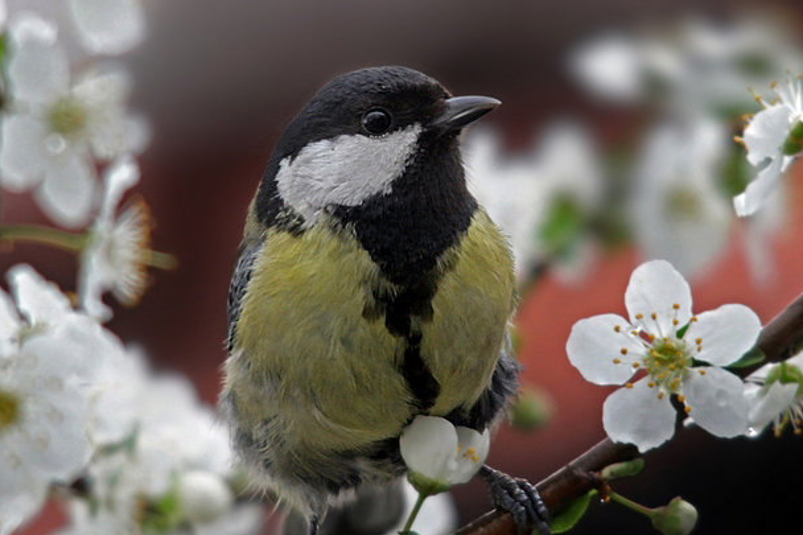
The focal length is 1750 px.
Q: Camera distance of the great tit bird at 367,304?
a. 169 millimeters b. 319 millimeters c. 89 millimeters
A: b. 319 millimeters
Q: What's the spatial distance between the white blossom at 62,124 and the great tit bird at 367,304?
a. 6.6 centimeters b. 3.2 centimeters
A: a. 6.6 centimeters
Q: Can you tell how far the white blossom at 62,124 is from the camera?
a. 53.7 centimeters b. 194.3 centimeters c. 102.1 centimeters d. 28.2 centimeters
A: d. 28.2 centimeters
